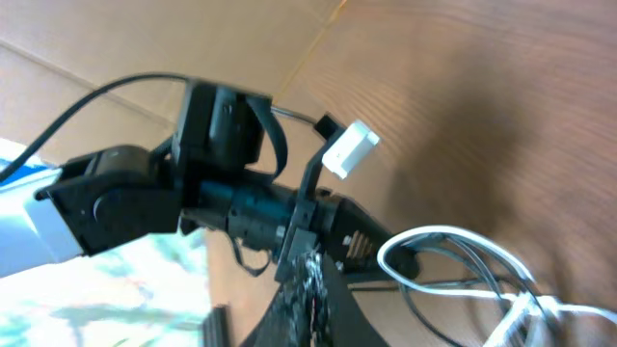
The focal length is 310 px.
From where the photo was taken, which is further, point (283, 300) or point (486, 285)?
point (486, 285)

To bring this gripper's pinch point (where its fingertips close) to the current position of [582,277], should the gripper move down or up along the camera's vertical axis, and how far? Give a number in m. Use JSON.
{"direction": "down", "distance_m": 0.038}

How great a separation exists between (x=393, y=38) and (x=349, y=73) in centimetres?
9.7

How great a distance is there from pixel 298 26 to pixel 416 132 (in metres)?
0.456

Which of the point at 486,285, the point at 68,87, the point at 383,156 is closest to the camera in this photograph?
the point at 486,285

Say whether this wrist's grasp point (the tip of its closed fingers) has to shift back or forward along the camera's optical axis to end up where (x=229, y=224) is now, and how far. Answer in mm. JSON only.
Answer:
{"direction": "forward", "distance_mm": 158}

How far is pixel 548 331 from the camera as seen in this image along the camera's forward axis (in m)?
0.217

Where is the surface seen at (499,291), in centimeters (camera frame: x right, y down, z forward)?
(15.6, 9.6, 24.9)

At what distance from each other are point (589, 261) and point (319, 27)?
668 mm

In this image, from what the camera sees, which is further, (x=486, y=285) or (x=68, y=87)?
(x=68, y=87)

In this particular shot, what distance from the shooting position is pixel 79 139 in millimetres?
695

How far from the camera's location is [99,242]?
216 mm

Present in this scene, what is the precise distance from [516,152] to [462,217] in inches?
2.98

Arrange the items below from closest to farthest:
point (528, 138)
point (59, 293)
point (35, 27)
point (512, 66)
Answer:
point (528, 138) < point (512, 66) < point (35, 27) < point (59, 293)

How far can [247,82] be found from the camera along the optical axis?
29.11 inches

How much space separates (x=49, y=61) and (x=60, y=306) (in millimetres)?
708

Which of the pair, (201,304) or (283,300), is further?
(201,304)

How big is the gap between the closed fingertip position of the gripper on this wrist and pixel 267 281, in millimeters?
439

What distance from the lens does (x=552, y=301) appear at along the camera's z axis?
0.221 metres

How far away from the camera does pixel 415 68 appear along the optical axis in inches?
17.18

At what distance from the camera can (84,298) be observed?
0.914 metres

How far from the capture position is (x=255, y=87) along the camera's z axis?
75.3 centimetres

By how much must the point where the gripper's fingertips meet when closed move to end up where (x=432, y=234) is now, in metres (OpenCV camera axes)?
(0.096, 0.013, 0.141)

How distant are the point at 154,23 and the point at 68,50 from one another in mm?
173

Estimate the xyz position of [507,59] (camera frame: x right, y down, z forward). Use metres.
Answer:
(0.214, -0.119, 0.328)

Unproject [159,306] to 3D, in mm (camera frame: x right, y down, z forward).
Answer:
(-478, 439, 1017)

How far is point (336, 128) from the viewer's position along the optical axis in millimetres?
259
